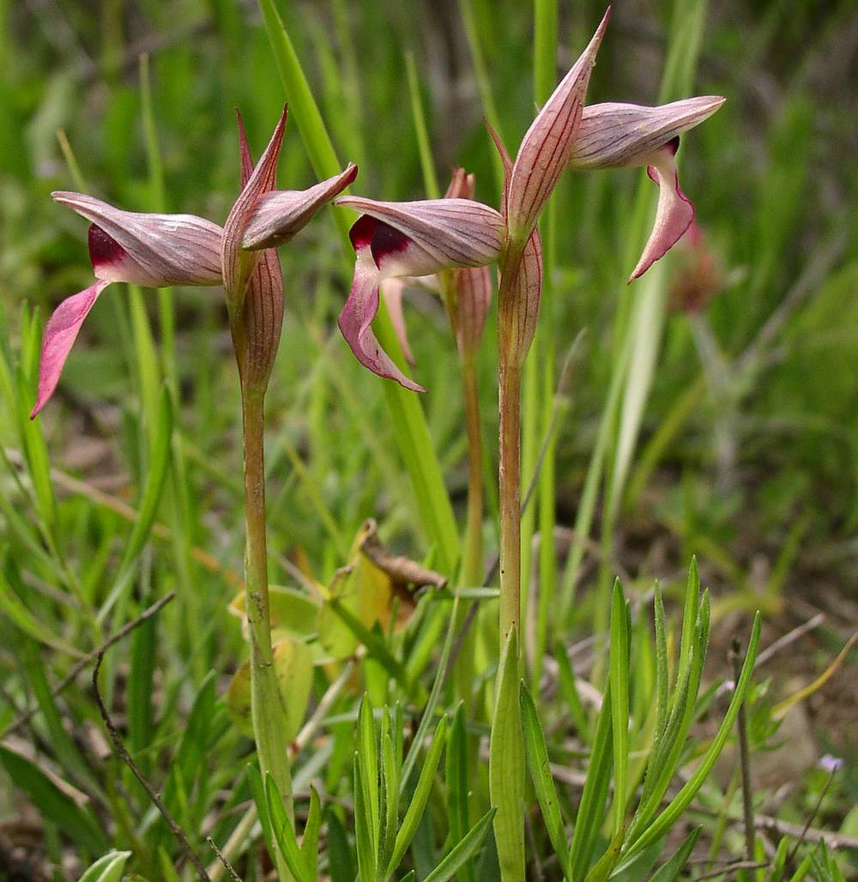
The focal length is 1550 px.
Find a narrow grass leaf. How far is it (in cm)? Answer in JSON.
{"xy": [620, 699], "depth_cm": 27.6}
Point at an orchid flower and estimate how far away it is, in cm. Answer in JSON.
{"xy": [181, 250], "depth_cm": 26.4}
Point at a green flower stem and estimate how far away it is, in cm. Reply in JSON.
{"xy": [259, 607], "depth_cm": 28.1}
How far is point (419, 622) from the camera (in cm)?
36.2
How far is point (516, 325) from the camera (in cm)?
26.9
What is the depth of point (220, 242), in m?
0.266
